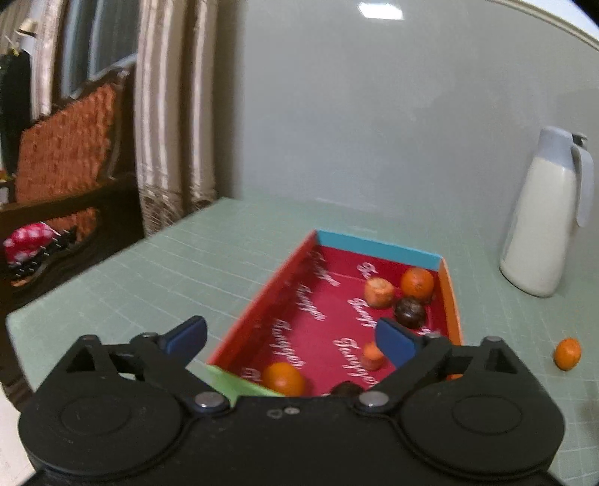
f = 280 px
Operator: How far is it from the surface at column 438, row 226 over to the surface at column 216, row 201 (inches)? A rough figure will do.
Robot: 20 inches
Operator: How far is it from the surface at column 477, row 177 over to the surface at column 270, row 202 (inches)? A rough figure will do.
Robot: 18 inches
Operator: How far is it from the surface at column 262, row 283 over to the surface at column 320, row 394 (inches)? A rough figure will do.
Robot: 6 inches
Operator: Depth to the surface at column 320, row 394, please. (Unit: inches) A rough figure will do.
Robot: 8 inches
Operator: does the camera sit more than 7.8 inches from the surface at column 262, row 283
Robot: Yes
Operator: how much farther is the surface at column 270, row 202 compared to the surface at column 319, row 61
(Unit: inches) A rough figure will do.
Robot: 6 inches
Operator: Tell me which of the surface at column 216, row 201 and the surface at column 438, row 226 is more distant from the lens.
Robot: The surface at column 216, row 201
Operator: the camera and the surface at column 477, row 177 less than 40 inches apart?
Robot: Yes
